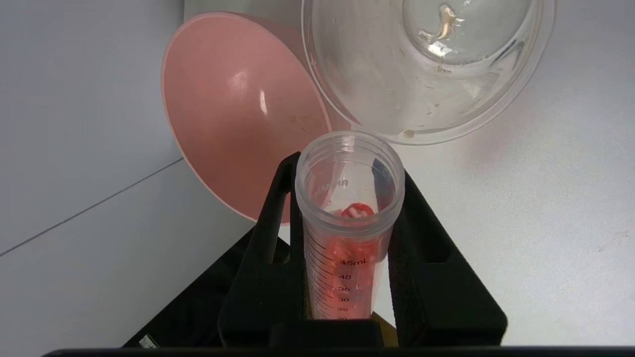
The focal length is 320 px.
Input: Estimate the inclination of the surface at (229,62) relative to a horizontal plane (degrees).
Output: About 55°.
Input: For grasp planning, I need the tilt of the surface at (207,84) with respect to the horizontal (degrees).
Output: About 61°.
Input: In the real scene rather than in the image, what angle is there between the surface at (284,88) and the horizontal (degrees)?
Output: About 15°.
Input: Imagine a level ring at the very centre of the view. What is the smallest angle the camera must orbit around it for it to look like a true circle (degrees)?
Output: About 44°.
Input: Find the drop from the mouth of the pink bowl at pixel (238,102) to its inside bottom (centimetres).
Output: About 6.4 centimeters.
